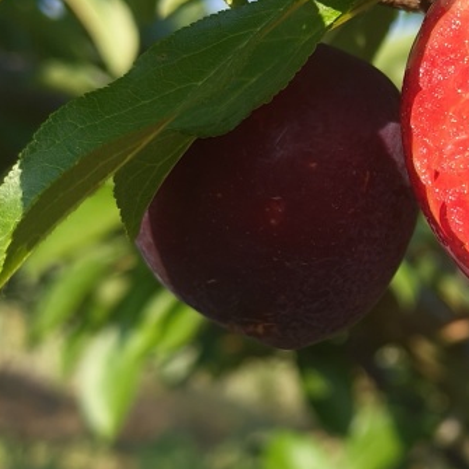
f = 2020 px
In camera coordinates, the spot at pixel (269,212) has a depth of 12.3 inches.
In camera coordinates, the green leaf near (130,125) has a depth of 10.6 inches.
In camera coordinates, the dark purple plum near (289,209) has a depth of 12.3 inches.
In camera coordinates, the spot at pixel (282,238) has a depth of 12.4 inches.
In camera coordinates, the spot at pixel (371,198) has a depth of 12.6 inches.
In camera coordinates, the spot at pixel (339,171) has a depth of 12.4 inches.
